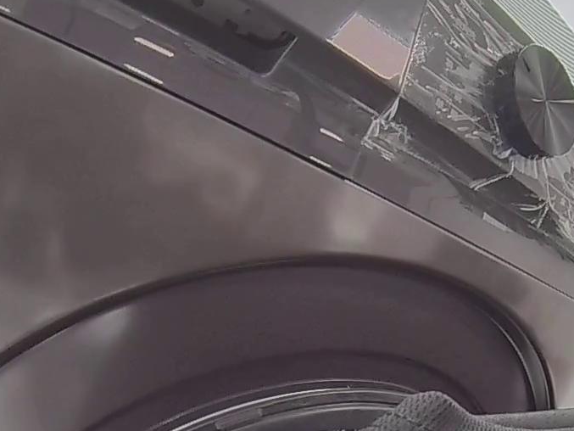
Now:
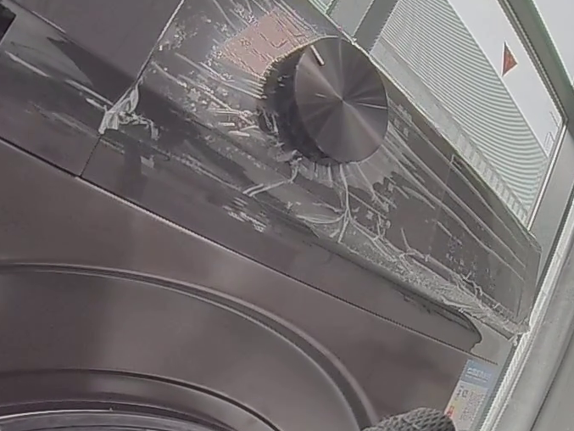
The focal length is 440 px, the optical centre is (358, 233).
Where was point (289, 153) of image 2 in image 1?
[507, 150]
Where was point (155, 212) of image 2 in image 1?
[406, 209]
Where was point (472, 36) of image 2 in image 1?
[560, 15]
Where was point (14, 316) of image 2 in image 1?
[280, 310]
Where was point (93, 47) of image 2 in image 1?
[362, 64]
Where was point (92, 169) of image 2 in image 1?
[360, 173]
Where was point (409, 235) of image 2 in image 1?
out of view
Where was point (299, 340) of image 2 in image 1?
[503, 318]
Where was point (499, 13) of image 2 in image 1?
out of view
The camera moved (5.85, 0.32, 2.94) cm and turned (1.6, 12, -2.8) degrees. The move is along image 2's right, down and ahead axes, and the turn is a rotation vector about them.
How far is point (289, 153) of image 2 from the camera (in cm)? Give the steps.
In image 1: (507, 150)
Lens distortion: small
Corrected for the turn = (507, 150) rotated by (-1.6, -12, 2.8) degrees = (413, 171)
Shift in x = 413 - 289 = 124 px
Pixels from centre = 413 - 358 = 55 px
Depth = (focal length * move right - pixels from centre * move ahead) / shift = (440 * 5.85 - 55 * 2.94) / 124 = (2574 - 161.7) / 124 = 2412.3 / 124 = 19.5 cm
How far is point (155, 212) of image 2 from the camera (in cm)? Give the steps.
In image 1: (406, 209)
Lens distortion: too large to triangulate
Depth by eye ~ 15.8 cm
